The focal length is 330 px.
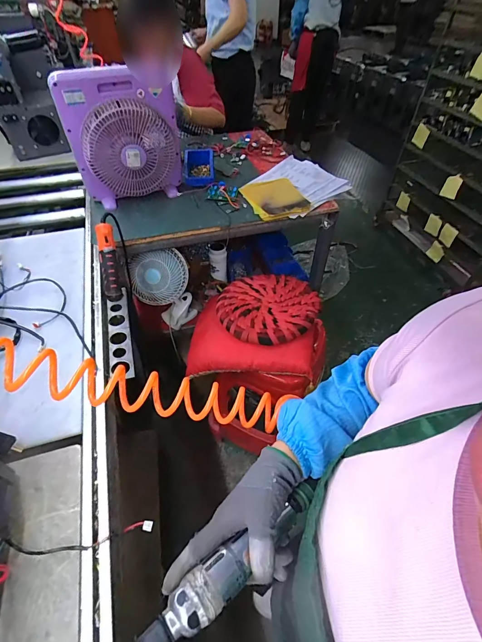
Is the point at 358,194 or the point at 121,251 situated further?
the point at 358,194

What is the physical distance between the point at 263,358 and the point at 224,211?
1.584ft

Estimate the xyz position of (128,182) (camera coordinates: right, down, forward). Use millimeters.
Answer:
(-340, -419, 993)

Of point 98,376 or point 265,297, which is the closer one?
point 98,376

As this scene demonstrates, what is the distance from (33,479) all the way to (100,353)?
0.266 m

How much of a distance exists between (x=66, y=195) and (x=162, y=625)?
4.319ft

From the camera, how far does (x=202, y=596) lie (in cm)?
29.6

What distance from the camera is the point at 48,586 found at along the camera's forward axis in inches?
17.90

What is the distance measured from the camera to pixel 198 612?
29.1 centimetres

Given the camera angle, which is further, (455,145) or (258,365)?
(455,145)

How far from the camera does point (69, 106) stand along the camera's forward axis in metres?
0.825

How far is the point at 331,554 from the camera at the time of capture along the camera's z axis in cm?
24.7

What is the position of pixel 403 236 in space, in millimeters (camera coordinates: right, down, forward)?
(1023, -531, 2070)

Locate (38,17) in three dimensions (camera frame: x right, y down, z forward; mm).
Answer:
(-1135, -1705, 1843)

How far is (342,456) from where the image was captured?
29.6 cm

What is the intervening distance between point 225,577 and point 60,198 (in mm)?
1314

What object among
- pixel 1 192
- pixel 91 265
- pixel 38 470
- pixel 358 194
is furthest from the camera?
pixel 358 194

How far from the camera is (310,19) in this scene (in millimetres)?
2108

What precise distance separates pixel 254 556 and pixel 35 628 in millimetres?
354

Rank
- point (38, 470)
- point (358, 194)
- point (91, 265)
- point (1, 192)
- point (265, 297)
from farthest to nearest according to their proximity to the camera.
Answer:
point (358, 194), point (1, 192), point (265, 297), point (91, 265), point (38, 470)

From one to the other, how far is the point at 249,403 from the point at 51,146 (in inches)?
49.26

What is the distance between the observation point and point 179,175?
107.6cm

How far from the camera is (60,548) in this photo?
476mm
